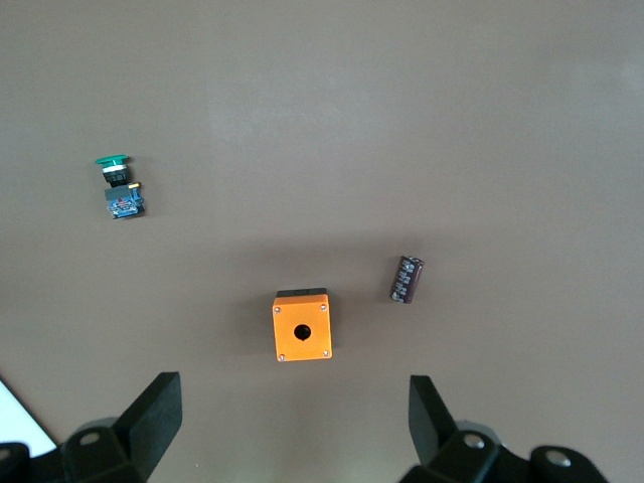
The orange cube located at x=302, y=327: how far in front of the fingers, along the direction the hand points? 348 millimetres
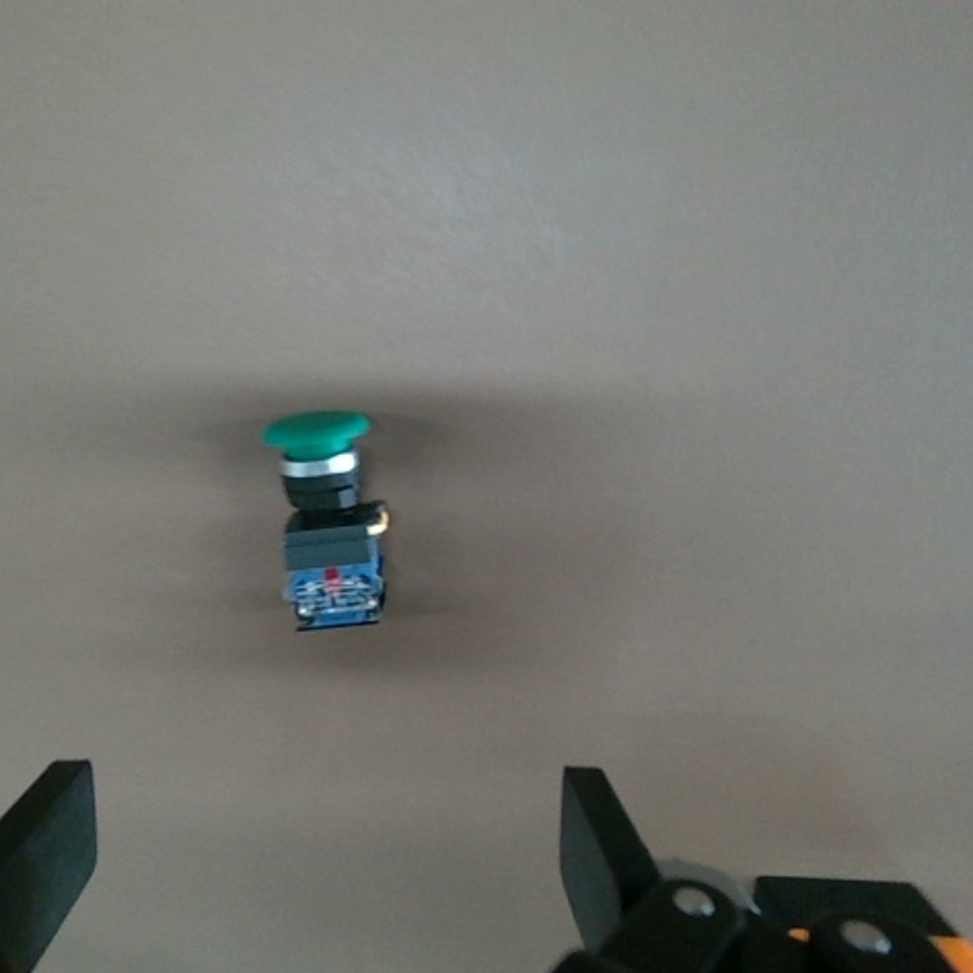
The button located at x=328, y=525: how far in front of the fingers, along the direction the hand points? 131 millimetres
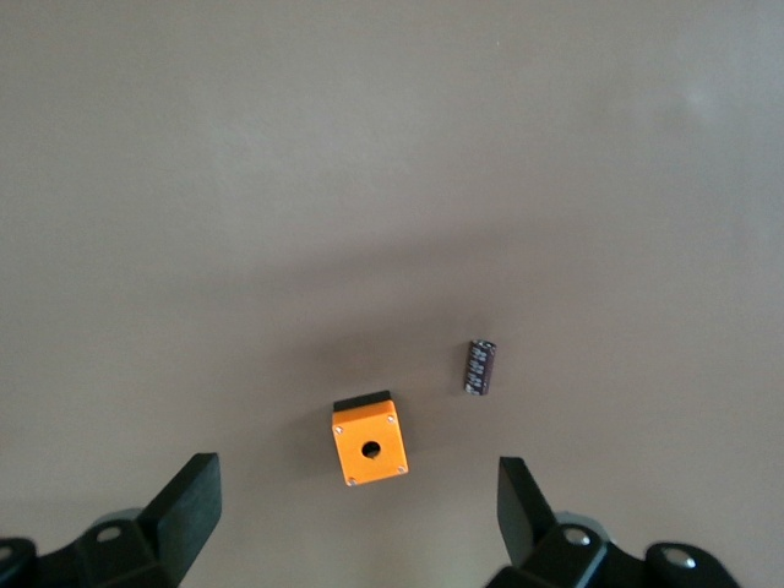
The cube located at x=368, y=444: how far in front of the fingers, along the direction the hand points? 371 millimetres
